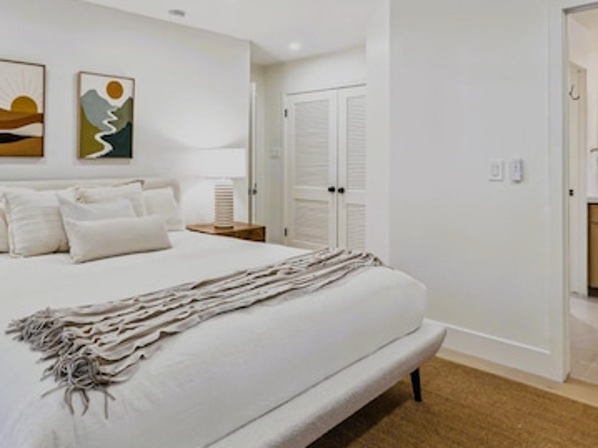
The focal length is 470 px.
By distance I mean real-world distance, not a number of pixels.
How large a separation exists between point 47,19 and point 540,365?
3.93 meters

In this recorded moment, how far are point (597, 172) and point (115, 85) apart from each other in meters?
4.56

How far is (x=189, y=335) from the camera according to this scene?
1.48 metres

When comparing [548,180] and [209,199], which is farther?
[209,199]

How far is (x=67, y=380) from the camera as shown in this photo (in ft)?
3.86

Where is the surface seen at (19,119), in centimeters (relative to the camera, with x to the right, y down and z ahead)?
(-196, -73, 301)

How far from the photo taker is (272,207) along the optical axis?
19.2 feet

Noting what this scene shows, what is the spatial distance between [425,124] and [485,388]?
1.70 m

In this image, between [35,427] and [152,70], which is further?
[152,70]

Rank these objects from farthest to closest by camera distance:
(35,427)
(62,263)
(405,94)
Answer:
1. (405,94)
2. (62,263)
3. (35,427)

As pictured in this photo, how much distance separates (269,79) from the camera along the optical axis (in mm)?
5763

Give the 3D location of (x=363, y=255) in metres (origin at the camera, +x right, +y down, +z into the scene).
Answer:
(0.33, 0.16, 2.60)

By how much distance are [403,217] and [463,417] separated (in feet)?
4.79

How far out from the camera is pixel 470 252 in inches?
130

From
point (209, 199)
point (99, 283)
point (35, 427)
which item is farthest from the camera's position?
point (209, 199)

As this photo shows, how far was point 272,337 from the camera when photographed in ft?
5.42

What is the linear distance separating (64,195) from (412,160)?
94.2 inches

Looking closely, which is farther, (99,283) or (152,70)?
(152,70)

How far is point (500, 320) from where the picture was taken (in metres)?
3.21

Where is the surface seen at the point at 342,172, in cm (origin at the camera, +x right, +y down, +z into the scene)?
(44, -58, 519)

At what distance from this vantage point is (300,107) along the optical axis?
5.47 meters

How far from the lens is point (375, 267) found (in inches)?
98.1

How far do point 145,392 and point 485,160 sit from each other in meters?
2.63
